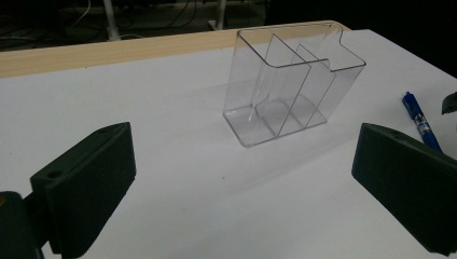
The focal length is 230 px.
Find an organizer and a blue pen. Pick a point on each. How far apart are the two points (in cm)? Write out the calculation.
Organizer: pixel (295, 70), depth: about 19.0 cm
Blue pen: pixel (409, 99), depth: about 34.5 cm
Gap in the image plane: about 21.5 cm
Depth gap = 34.5 - 19.0 = 15.5 cm
Total distance = sqrt(gap in the image plane^2 + depth gap^2) = sqrt(21.5^2 + 15.5^2) = 26.5 cm
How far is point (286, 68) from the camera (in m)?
0.182
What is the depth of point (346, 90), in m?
0.256
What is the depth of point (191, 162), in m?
0.230
